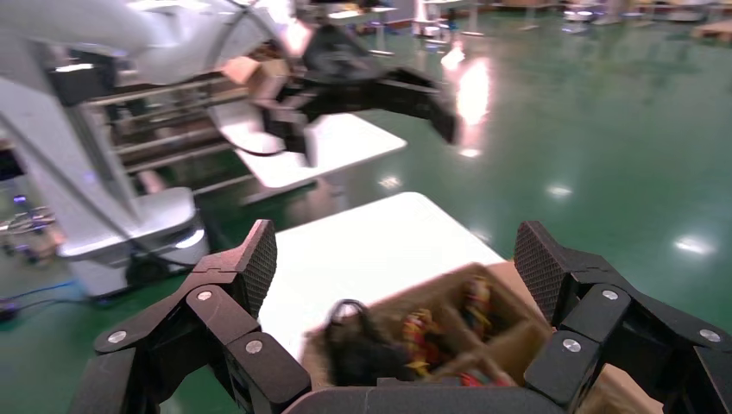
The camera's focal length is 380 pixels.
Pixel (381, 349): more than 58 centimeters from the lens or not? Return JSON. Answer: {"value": false}
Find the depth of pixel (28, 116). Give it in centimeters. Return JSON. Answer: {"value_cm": 132}
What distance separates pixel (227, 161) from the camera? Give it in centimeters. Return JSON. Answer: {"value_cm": 272}
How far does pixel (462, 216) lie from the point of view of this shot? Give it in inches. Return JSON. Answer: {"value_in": 83}
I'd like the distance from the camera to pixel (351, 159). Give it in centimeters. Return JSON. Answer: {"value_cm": 144}
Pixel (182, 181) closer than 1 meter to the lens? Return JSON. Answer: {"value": false}
